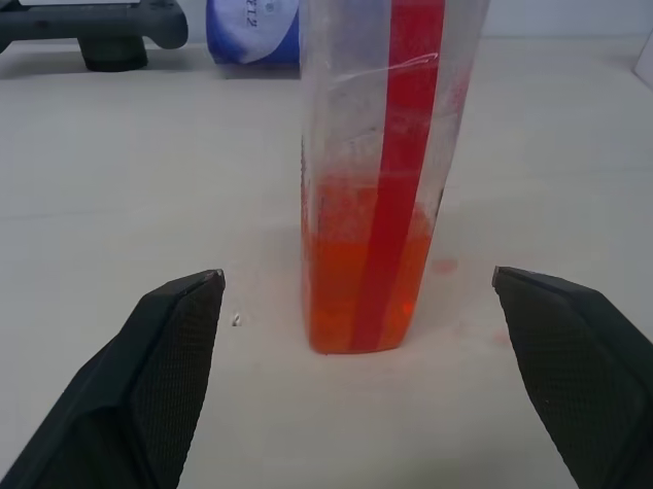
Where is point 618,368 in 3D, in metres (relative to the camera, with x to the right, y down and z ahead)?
(0.045, 0.019, 0.061)

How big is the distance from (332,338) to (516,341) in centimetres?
7.8

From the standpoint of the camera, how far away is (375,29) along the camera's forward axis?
0.309 ft

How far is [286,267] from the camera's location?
0.668 ft

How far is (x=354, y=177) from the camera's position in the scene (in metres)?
0.115

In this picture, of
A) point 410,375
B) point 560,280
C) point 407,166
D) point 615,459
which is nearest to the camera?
point 615,459

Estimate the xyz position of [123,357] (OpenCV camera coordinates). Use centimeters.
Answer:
(-3.1, 1.8, 6.3)

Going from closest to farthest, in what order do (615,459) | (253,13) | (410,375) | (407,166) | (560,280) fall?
(615,459), (560,280), (407,166), (410,375), (253,13)

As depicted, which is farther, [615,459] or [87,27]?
[87,27]

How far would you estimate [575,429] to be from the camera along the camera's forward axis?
2.80 inches

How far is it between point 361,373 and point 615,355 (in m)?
0.108

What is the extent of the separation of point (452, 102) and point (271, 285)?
4.74 inches

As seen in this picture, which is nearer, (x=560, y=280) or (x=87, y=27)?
(x=560, y=280)

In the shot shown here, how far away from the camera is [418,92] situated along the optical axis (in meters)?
0.103

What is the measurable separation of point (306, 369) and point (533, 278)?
10.0 centimetres

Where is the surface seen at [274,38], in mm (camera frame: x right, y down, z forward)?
(-49, -196, 387)

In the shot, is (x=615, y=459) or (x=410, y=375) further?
(x=410, y=375)

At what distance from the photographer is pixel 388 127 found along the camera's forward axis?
10.7 cm

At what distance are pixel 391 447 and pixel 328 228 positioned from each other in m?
0.078

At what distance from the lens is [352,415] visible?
147 millimetres

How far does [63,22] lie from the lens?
0.381 m

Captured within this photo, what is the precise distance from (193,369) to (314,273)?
6.5 centimetres

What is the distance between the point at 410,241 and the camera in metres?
0.130
